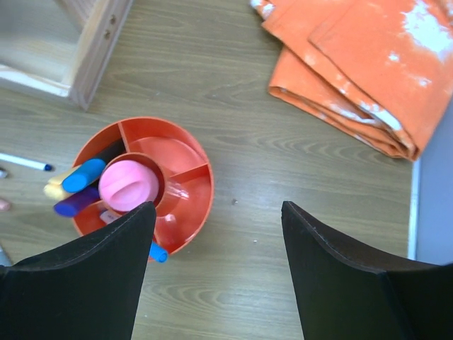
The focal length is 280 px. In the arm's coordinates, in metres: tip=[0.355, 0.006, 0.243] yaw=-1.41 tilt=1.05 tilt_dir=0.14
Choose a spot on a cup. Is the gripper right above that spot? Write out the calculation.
Cup: at (129, 185)
Where the gripper would land: (219, 215)
Offset right in the image ~ -0.070 m
Offset up in the image ~ 0.022 m
Image right, in the arm's axes = (cos(yaw), sin(yaw)) = (cos(-1.41), sin(-1.41)) = (0.160, -0.987)
Image up, in the arm's axes = (-sin(yaw), cos(yaw)) = (0.987, 0.160)
Move = offset right * image right + offset up * image up = -0.070 * (0.160, -0.987) + 0.022 * (0.987, 0.160) = (0.011, 0.073) m
Target = tip + move = (0.355, 0.006) + (0.011, 0.073) = (0.366, 0.079) m
Distance to move = sqrt(0.011**2 + 0.073**2) = 0.074 m
Lined up (within 0.02 m)? 0.074 >= 0.02, so no
